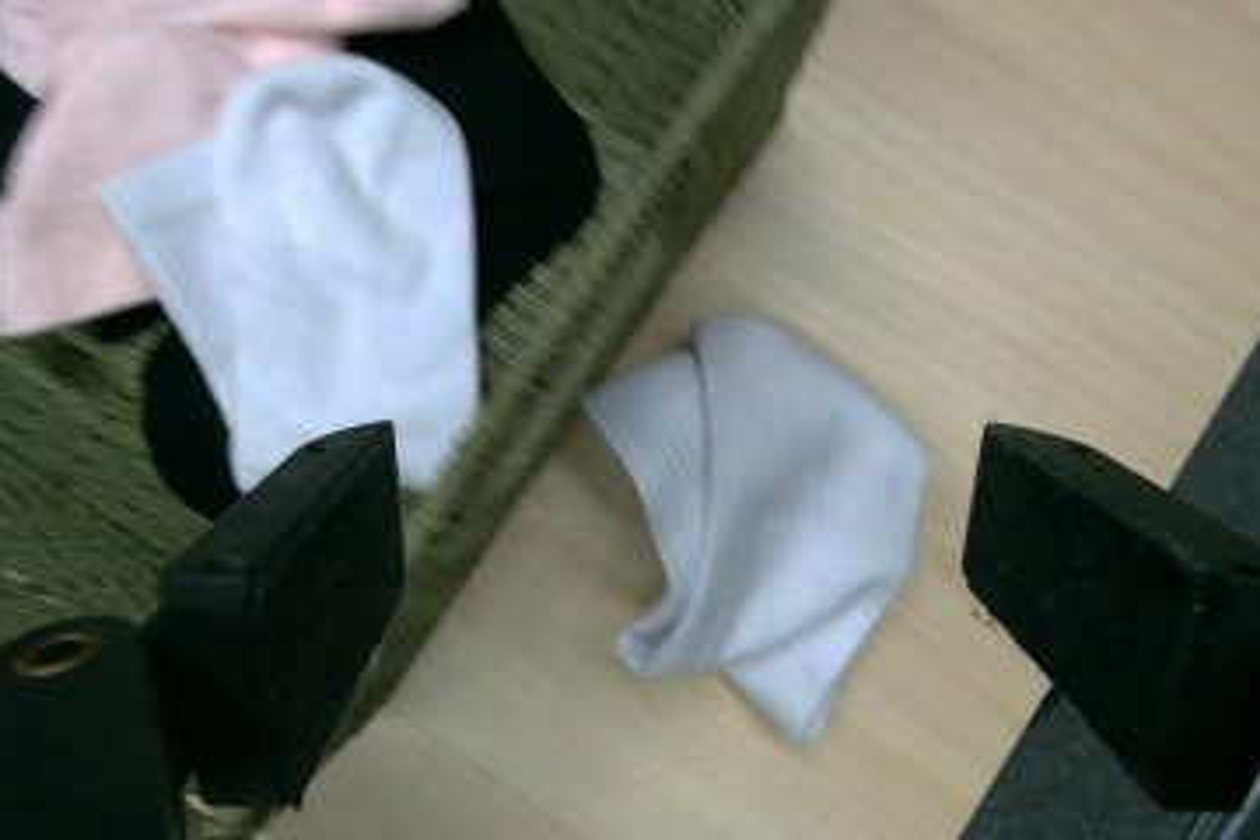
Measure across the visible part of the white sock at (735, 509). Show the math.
True size ≈ 12.2 cm
Edges: (652, 676), (815, 350)
Size in pixels = √((815 - 652)² + (676 - 350)²) = 364 px
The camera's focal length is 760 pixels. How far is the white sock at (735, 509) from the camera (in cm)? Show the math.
Distance from the camera = focal length · true size / size in pixels = 760 · 12.2 / 364 = 25.5 cm
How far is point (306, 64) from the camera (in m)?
0.24
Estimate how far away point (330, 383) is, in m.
0.25
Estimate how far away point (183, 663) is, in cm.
6.4
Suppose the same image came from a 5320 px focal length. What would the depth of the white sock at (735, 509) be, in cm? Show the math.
Distance from the camera = focal length · true size / size in pixels = 5320 · 12.2 / 364 = 178.3 cm
